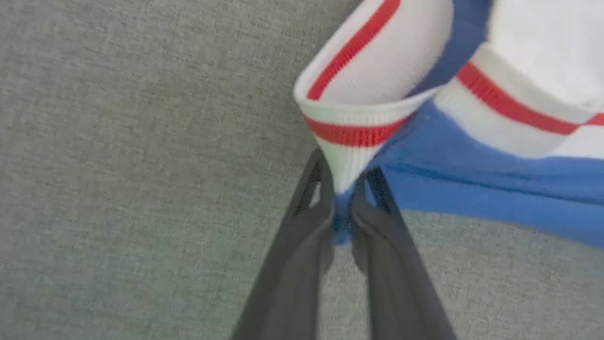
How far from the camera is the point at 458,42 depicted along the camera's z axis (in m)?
0.14

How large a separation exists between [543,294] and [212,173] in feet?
0.51

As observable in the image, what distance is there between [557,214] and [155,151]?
0.16m

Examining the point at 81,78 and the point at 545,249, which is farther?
the point at 545,249

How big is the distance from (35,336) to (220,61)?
110 mm

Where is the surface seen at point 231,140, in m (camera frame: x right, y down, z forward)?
(-0.025, -0.011, 0.137)

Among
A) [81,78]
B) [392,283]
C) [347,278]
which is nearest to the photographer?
[392,283]

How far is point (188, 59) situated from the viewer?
131 millimetres

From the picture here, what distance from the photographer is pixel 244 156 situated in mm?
138

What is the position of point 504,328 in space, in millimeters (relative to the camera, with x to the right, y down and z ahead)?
(90, 70, 168)

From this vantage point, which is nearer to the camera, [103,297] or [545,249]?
[103,297]

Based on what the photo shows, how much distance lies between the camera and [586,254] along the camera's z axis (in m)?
0.17

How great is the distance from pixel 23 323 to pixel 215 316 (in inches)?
2.41

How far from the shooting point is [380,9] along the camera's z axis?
132 mm

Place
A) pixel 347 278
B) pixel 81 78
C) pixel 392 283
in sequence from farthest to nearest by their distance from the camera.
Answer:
pixel 347 278
pixel 81 78
pixel 392 283

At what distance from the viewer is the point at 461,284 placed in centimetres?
16.1

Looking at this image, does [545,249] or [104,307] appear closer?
[104,307]

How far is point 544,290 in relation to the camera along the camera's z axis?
16.9 cm

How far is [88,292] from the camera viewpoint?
0.443ft

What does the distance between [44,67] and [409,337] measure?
0.13 metres

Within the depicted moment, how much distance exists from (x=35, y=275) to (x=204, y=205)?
0.188ft

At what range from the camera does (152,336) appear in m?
0.14

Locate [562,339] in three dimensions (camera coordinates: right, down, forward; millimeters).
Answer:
(122, 80, 175)
